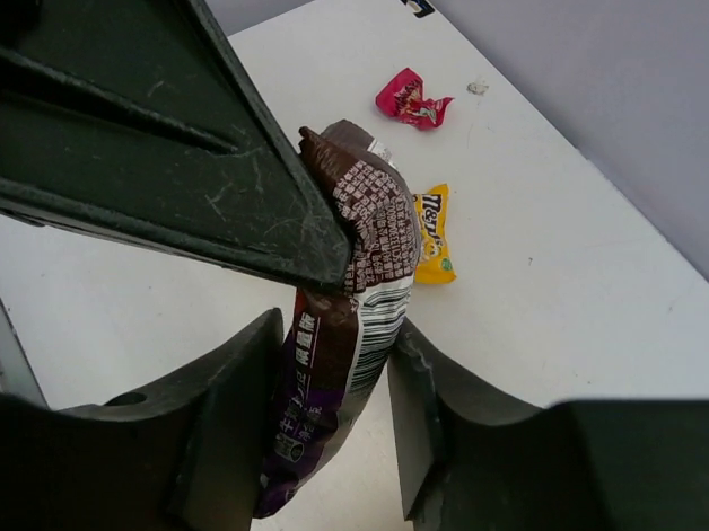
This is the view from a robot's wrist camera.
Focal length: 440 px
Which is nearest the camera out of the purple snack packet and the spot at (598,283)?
The purple snack packet.
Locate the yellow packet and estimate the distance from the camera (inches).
(431,232), 20.2 inches
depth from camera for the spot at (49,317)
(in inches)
18.6 inches.
